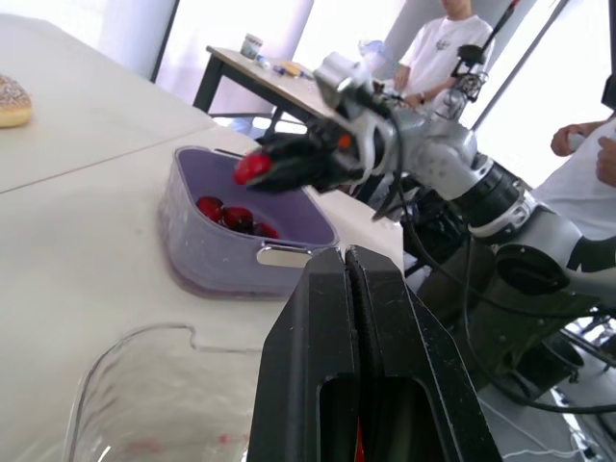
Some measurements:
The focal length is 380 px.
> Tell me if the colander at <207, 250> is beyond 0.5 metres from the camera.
No.
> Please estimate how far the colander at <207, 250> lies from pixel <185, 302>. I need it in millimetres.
That's roughly 52 millimetres.
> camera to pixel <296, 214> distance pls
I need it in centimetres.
Its depth is about 38.7 centimetres.
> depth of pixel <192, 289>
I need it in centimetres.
Around 31.7 centimetres.
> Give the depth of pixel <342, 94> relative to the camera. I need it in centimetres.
Depth: 30.8 centimetres.
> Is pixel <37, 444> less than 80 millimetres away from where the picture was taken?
No.
